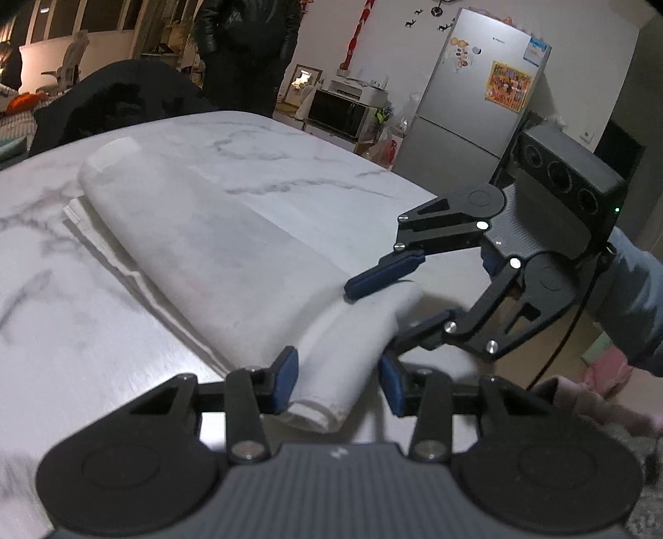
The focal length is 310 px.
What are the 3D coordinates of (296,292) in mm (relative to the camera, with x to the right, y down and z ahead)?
(-28, 5, 201)

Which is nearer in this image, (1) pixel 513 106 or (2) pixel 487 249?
(2) pixel 487 249

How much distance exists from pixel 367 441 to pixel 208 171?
1.076 ft

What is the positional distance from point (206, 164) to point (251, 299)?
248 mm

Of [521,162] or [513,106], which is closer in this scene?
[521,162]

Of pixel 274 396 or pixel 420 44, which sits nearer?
pixel 274 396

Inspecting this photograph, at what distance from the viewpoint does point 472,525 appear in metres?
0.034

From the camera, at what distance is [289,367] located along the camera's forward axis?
5.06 inches

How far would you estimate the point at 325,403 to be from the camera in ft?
0.432

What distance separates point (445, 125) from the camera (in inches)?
59.86

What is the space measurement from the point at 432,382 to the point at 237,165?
0.362 metres

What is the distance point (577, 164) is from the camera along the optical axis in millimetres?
139

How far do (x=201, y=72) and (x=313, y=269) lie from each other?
3.498 m

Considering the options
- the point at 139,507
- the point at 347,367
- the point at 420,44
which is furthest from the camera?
the point at 420,44

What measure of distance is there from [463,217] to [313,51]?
109.56 inches

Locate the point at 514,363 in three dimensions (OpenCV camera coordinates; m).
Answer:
(0.942, 0.423, 1.413)

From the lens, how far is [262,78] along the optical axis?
126.1 centimetres

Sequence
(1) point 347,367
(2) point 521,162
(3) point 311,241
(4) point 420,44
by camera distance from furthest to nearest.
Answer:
(4) point 420,44
(3) point 311,241
(2) point 521,162
(1) point 347,367

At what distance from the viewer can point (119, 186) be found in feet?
0.704

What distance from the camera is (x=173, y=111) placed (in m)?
0.711

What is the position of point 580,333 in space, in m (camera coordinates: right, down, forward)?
(2.040, 0.417, 1.981)

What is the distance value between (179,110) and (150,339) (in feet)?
2.904

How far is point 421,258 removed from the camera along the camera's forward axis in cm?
21.4
